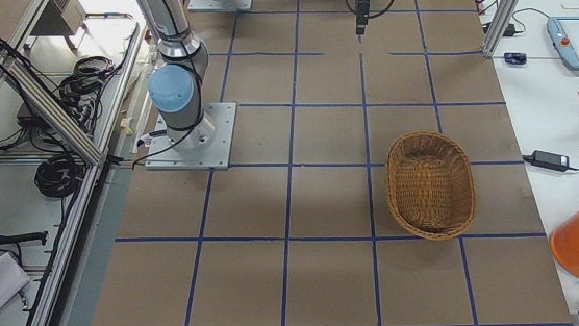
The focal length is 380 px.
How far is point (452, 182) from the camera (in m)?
1.124
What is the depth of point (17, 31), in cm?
146.1
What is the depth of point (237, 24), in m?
1.505
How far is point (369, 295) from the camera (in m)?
0.985
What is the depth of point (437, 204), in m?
1.093
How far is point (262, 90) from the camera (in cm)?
134.1
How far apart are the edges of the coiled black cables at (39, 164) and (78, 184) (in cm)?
24.0
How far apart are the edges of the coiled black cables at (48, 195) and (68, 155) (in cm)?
21.4
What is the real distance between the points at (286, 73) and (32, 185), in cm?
144.5
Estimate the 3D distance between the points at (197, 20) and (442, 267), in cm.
130.0
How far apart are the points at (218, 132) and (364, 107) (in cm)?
49.1
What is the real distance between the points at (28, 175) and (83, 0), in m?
1.178
